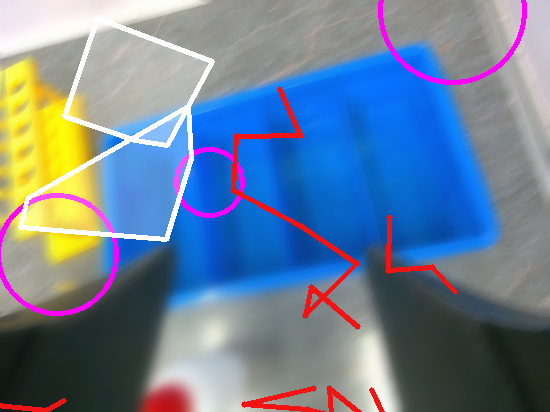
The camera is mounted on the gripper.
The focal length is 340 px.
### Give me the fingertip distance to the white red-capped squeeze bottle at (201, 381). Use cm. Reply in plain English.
Approximately 17.0cm.

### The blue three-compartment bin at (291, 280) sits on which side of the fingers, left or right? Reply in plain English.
The blue three-compartment bin at (291, 280)? right.

